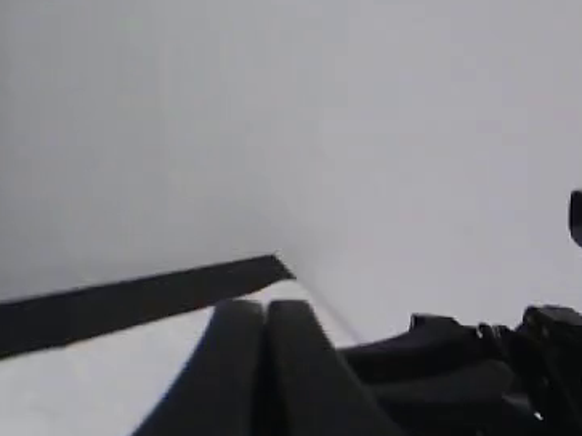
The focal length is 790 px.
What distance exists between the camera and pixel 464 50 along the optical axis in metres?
0.763

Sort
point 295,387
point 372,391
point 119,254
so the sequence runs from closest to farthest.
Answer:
point 295,387 → point 372,391 → point 119,254

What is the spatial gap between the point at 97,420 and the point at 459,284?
394 millimetres

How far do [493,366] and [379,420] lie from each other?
0.580 ft

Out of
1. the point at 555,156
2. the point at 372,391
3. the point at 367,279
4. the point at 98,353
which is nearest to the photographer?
the point at 372,391

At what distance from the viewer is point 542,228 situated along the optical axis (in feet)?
2.480

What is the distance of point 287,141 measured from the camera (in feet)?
2.887

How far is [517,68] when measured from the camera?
74.0 cm

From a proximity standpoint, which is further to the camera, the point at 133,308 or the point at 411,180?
the point at 411,180

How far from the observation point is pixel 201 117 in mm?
937

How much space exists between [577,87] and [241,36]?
1.212 feet

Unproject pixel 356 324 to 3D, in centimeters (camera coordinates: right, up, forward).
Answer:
(6.9, -11.2, 86.0)

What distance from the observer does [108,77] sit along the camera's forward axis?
1.006 m

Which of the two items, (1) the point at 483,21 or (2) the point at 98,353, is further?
(1) the point at 483,21

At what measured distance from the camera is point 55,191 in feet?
3.538

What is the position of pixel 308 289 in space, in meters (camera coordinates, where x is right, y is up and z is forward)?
(0.019, -0.078, 0.893)

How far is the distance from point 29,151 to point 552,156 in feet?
2.311

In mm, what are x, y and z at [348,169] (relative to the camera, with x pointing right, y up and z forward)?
(62, 52, 847)

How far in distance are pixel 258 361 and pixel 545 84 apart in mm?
687

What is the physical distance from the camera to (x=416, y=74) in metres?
0.792

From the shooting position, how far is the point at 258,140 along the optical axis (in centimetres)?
89.9

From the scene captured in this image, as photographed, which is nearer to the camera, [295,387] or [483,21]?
[295,387]

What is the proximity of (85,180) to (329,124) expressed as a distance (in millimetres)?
375
